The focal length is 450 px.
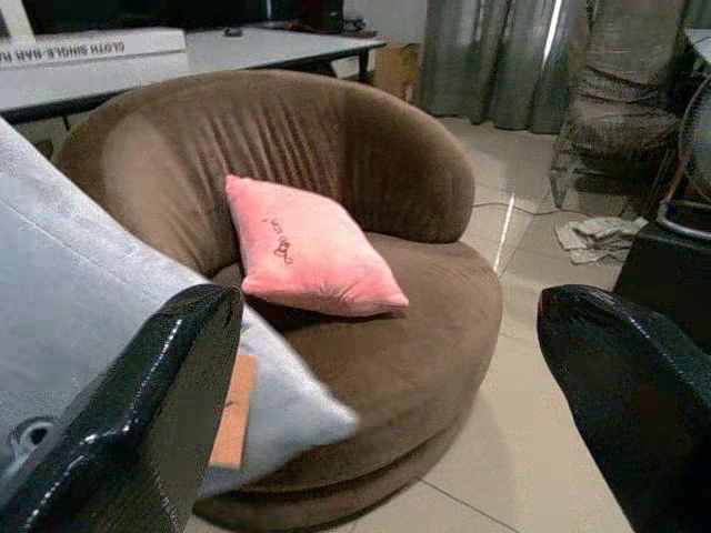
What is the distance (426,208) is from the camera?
970 mm

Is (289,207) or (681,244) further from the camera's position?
(681,244)

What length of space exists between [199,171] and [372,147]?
14.27 inches

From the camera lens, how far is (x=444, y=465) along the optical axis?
0.948 m

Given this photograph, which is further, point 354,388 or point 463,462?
point 463,462

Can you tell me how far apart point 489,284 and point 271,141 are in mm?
548

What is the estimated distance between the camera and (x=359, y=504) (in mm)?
766

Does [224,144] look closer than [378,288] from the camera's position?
No

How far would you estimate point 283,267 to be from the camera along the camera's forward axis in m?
0.662

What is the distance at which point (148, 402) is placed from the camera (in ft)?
0.204

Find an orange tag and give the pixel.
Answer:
(231,411)

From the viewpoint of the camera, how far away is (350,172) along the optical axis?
3.299 ft

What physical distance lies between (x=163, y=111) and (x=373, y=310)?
1.852 ft

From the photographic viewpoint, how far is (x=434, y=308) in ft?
2.643

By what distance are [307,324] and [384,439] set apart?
21.5 cm

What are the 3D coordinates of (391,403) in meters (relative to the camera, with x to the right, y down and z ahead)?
(0.054, 0.211, 0.677)

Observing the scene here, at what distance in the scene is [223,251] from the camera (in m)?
0.932

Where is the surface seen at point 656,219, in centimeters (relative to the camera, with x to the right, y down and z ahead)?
(80.4, -11.6, 120.9)
